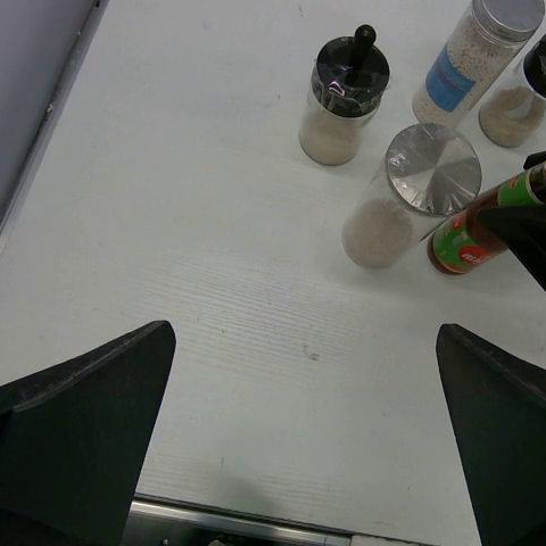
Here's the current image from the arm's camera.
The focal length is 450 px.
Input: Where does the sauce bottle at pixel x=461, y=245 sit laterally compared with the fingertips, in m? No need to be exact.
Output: Right: 0.13 m
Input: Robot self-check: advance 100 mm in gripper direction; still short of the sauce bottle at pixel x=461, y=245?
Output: Yes
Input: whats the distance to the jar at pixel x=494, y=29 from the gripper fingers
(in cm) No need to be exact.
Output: Approx. 33 cm
